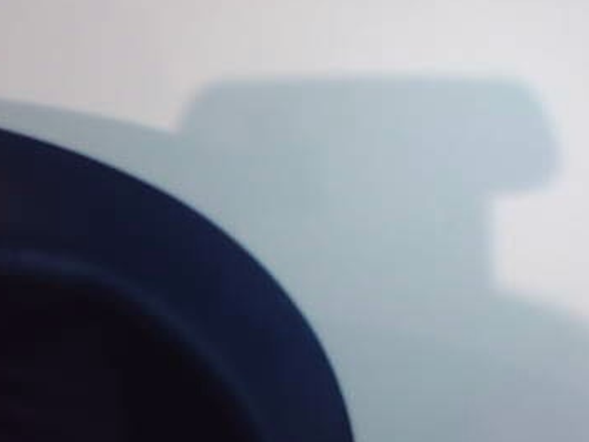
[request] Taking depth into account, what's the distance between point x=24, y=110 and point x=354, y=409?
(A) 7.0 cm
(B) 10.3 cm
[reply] (B) 10.3 cm
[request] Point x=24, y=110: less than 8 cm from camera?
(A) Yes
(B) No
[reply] (B) No
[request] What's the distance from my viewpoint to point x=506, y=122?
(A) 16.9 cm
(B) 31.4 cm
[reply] (A) 16.9 cm
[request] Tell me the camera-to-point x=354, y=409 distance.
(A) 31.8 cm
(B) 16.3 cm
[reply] (B) 16.3 cm
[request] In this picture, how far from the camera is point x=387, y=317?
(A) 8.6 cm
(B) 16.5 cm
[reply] (B) 16.5 cm
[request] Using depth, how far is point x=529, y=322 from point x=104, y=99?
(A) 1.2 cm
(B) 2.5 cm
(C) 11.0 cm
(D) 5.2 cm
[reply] (C) 11.0 cm
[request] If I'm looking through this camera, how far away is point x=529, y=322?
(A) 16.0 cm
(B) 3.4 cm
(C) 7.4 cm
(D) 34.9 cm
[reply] (A) 16.0 cm
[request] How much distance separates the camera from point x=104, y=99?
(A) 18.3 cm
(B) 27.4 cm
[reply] (A) 18.3 cm
